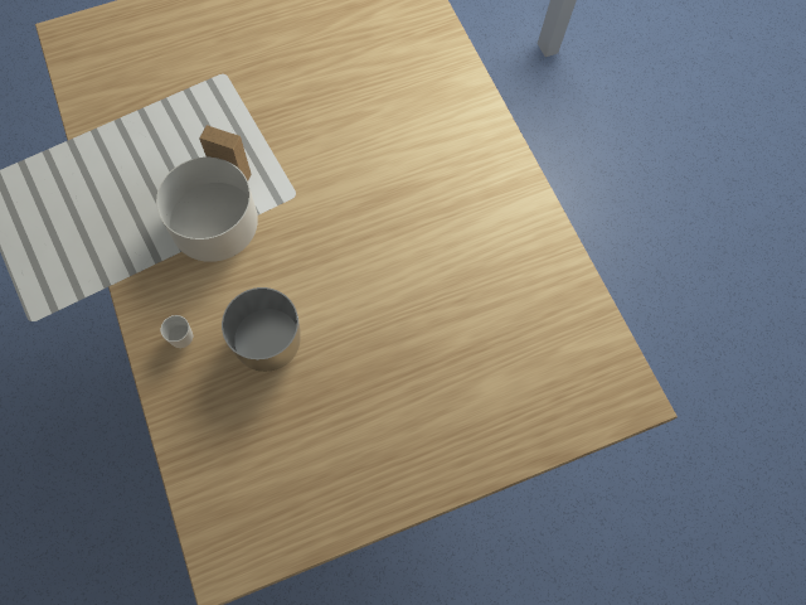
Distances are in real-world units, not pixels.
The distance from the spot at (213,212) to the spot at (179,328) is 211 millimetres.
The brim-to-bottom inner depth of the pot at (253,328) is 75 millimetres.
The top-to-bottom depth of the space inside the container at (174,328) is 35 millimetres.
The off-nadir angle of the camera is 22 deg.
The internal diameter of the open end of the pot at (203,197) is 146 millimetres.
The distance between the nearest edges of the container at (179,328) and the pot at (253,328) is 59 millimetres.
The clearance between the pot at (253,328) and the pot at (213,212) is 101 millimetres.
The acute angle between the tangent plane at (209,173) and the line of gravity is 0 deg.
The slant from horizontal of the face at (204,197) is 0 deg.
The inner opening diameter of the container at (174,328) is 41 millimetres.
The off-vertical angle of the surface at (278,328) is 90 deg.
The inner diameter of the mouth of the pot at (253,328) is 110 millimetres.
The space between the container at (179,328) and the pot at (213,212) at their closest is 113 millimetres.
